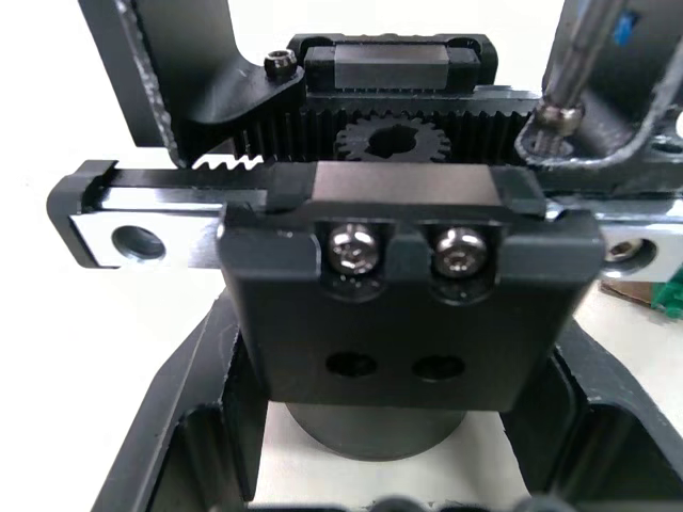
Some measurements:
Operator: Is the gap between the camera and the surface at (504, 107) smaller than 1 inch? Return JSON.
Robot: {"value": false}
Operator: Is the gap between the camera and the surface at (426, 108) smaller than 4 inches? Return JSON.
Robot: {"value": true}
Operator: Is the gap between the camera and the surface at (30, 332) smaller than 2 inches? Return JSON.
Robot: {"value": false}
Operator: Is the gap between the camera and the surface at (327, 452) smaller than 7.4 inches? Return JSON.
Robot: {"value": true}
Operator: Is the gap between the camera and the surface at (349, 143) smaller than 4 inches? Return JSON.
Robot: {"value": true}
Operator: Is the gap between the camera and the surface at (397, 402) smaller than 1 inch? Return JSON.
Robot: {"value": false}
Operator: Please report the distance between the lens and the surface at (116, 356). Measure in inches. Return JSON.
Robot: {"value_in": 4.2}
